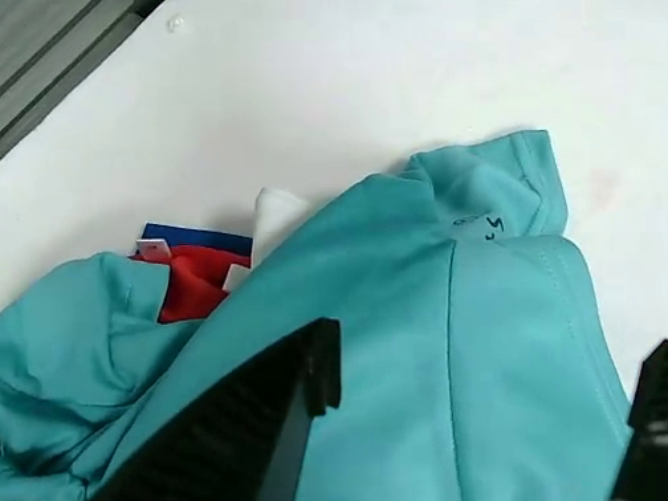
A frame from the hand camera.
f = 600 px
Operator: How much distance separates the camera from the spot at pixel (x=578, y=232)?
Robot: 302 mm
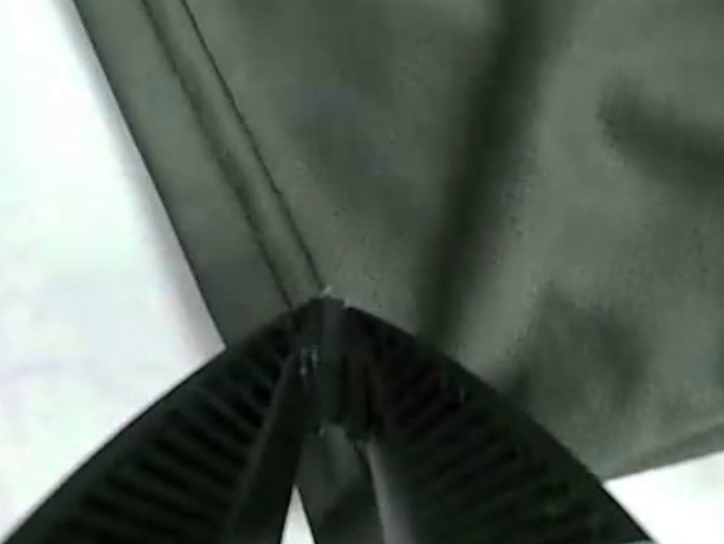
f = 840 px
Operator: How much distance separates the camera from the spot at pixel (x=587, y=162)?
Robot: 140 mm
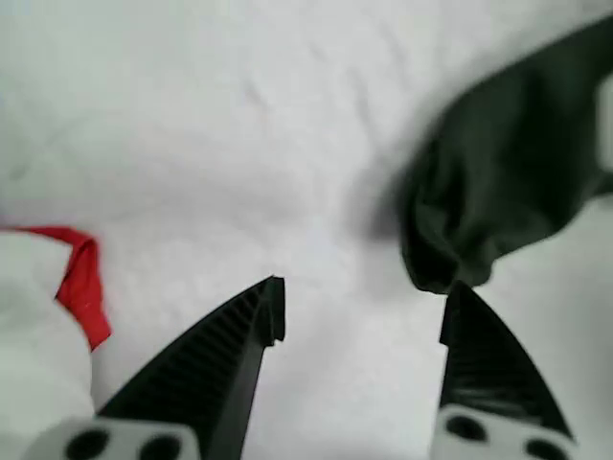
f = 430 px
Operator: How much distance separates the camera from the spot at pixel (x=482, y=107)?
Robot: 163 mm
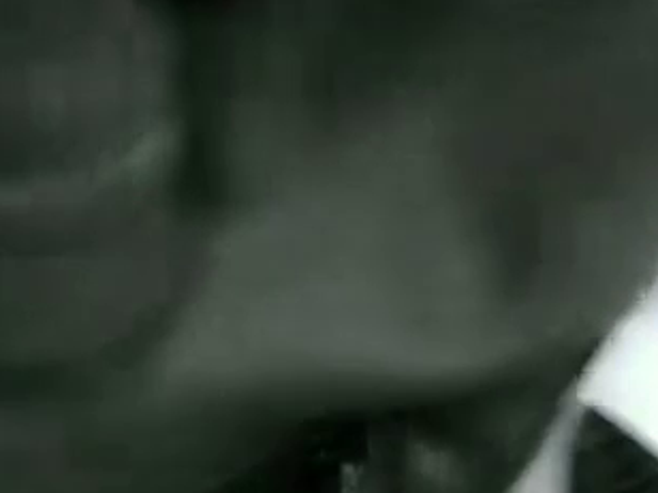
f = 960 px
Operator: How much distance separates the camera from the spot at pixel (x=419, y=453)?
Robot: 126 mm
